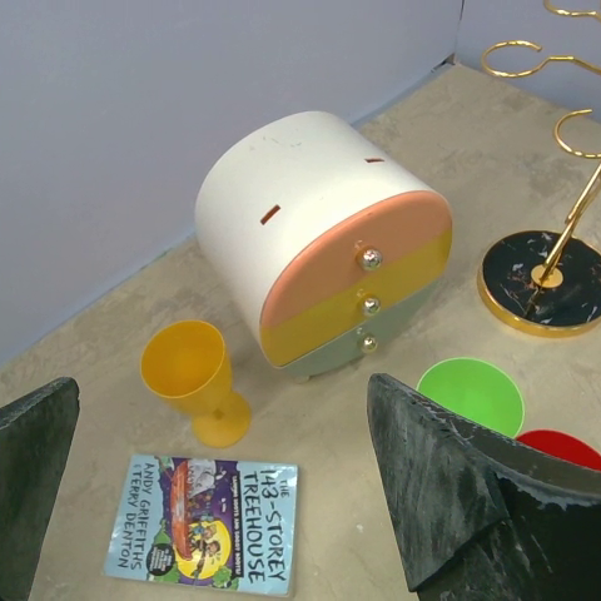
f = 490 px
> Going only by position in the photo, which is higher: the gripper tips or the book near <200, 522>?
The gripper tips are higher in the photo.
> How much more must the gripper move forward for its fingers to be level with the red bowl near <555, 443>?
I'd say 3.4 inches.
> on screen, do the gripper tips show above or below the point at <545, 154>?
In the image, the gripper tips are below the point at <545, 154>.
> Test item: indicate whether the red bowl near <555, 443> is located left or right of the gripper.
Going by the photo, right.
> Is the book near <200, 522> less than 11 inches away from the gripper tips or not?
No
